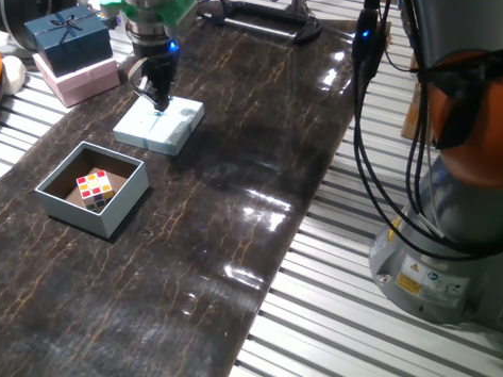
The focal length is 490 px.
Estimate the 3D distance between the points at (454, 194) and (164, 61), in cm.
53.0
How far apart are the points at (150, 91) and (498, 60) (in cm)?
57.8
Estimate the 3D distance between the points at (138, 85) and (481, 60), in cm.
57.2
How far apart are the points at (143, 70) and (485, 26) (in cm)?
56.9
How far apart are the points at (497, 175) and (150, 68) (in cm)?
58.3
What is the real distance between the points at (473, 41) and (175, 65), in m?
0.587
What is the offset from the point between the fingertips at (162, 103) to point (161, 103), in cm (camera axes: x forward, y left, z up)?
-2.3, -0.1, -0.4
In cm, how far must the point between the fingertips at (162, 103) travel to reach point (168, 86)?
4.6
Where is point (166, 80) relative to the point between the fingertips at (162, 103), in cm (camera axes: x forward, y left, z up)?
-4.6, -1.4, 3.7
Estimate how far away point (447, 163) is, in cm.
51.9
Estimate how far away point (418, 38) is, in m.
0.515
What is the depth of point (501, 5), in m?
0.453
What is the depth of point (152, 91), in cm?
89.3
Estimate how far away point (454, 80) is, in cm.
48.8
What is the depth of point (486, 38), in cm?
46.4
